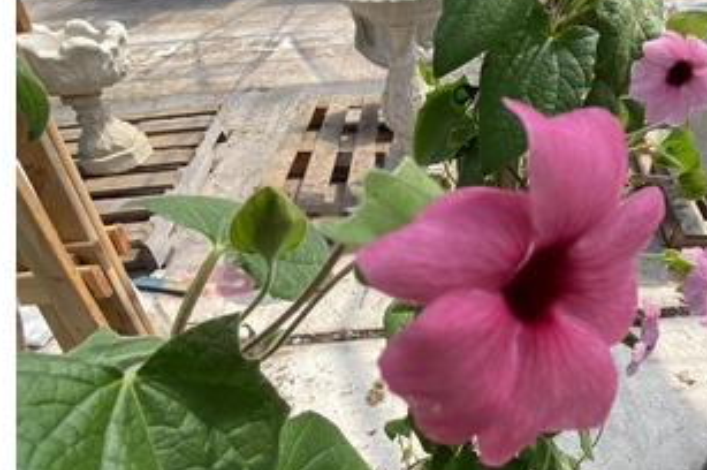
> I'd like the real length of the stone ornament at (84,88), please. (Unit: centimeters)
About 38 centimeters.
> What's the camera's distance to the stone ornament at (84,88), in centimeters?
About 187 centimeters.
